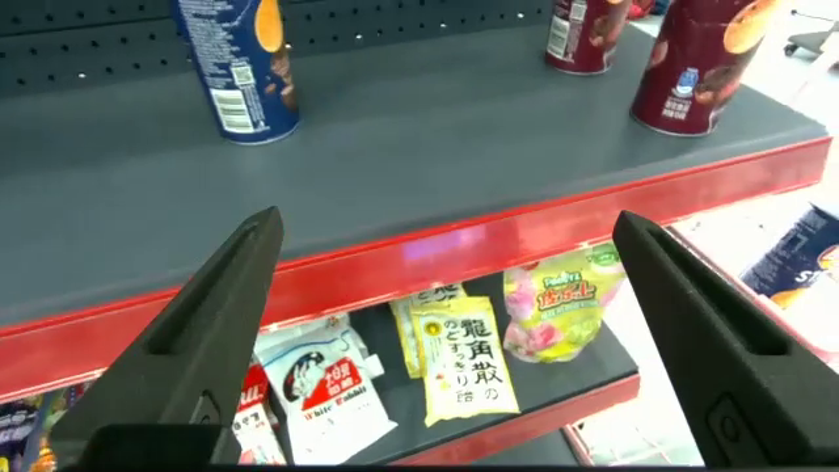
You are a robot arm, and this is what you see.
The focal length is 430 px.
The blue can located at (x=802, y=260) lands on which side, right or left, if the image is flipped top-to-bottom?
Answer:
right
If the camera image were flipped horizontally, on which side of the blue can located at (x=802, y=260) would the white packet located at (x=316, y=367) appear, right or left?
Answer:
right
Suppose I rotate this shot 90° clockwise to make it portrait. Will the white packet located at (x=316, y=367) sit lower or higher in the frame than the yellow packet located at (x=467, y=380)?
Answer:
higher
